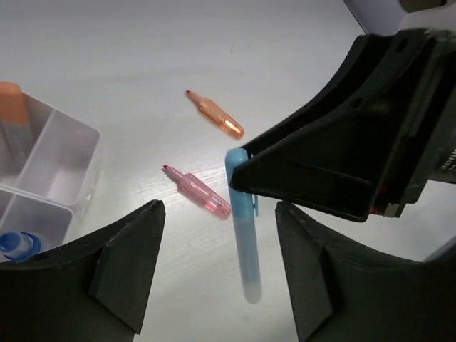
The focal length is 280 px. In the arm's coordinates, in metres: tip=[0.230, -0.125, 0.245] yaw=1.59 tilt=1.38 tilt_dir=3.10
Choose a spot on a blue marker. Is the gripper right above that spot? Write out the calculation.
Blue marker: pixel (243, 206)
Going straight down, the gripper lands at: (162, 271)
Gap right in the image: about 0.022 m
Gap up in the image: about 0.010 m
Image right, in the arm's axes = (cos(yaw), sin(yaw)) = (cos(1.59), sin(1.59)) = (-0.019, 1.000)
Image up, in the arm's axes = (-sin(yaw), cos(yaw)) = (-1.000, -0.019)
Move = gap right * image right + gap up * image up = 0.022 * (-0.019, 1.000) + 0.010 * (-1.000, -0.019) = (-0.010, 0.022) m
Target = tip + move = (0.230, -0.125) + (-0.010, 0.022) = (0.220, -0.103) m
Length of the move = sqrt((-0.010)^2 + 0.022^2) = 0.024 m
Lined up (within 0.02 m)? 0.024 >= 0.02, so no
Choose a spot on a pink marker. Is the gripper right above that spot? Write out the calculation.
Pink marker: pixel (190, 185)
Going straight down, the gripper lands at: (162, 271)
Gap right in the image: about 0.024 m
Gap up in the image: about 0.114 m
Image right, in the arm's axes = (cos(yaw), sin(yaw)) = (cos(1.59), sin(1.59)) = (-0.019, 1.000)
Image up, in the arm's axes = (-sin(yaw), cos(yaw)) = (-1.000, -0.019)
Move = gap right * image right + gap up * image up = 0.024 * (-0.019, 1.000) + 0.114 * (-1.000, -0.019) = (-0.114, 0.022) m
Target = tip + move = (0.230, -0.125) + (-0.114, 0.022) = (0.116, -0.103) m
Length of the move = sqrt((-0.114)^2 + 0.022^2) = 0.116 m
Lined up (within 0.02 m)? 0.116 >= 0.02, so no
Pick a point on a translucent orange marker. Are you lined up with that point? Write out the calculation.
Translucent orange marker: pixel (216, 114)
Going straight down, the gripper lands at: (162, 271)
Gap right in the image: about 0.057 m
Gap up in the image: about 0.245 m
Image right, in the arm's axes = (cos(yaw), sin(yaw)) = (cos(1.59), sin(1.59)) = (-0.019, 1.000)
Image up, in the arm's axes = (-sin(yaw), cos(yaw)) = (-1.000, -0.019)
Move = gap right * image right + gap up * image up = 0.057 * (-0.019, 1.000) + 0.245 * (-1.000, -0.019) = (-0.246, 0.052) m
Target = tip + move = (0.230, -0.125) + (-0.246, 0.052) = (-0.016, -0.073) m
Length of the move = sqrt((-0.246)^2 + 0.052^2) = 0.251 m
Lined up (within 0.02 m)? 0.251 >= 0.02, so no
